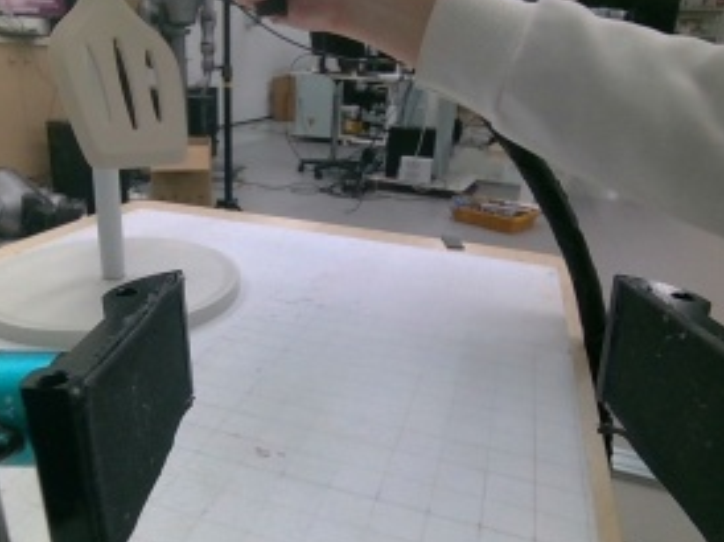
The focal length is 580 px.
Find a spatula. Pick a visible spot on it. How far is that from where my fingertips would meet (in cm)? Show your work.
Where the fingertips would meet: at (387, 318), depth ≈ 11.4 cm
Spatula: at (109, 51), depth ≈ 33.4 cm
Ahead = object depth − fingertip depth = 33.4 − 11.4 = 22.0 cm
Right of the fingertips ≈ -14.3 cm
Down from the fingertips ≈ -14.1 cm
Total distance = √(ahead² + right² + down²) = √(22.0² + (-14.3)² + (-14.1)²) = 29.8 cm
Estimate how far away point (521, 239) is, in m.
2.968
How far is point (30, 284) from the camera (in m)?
0.453
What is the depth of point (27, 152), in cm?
308.6
